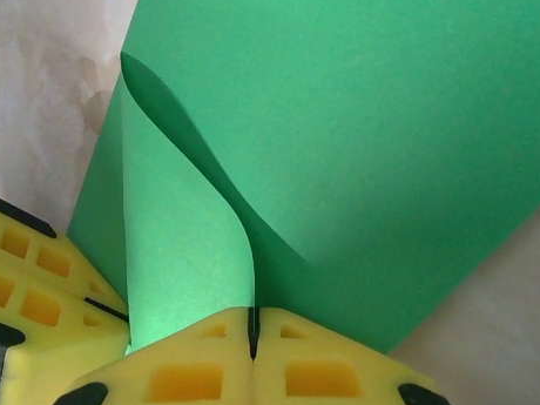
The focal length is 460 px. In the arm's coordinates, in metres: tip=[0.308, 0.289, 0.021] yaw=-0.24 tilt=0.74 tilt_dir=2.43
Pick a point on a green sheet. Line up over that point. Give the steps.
Green sheet: pixel (373, 62)
Going straight down, the gripper lands at: (283, 315)
Offset right in the image ~ 0.020 m
Offset up in the image ~ 0.053 m
Image right, in the arm's axes = (cos(yaw), sin(yaw)) = (cos(-0.24), sin(-0.24)) = (0.971, -0.238)
Image up, in the arm's axes = (-sin(yaw), cos(yaw)) = (0.238, 0.971)
Move = offset right * image right + offset up * image up = 0.020 * (0.971, -0.238) + 0.053 * (0.238, 0.971) = (0.032, 0.047) m
Target = tip + move = (0.308, 0.289) + (0.032, 0.047) = (0.340, 0.336) m
Length of the move = sqrt(0.032**2 + 0.047**2) = 0.057 m
Already lined up (within 0.02 m)? 0.057 >= 0.02, so no
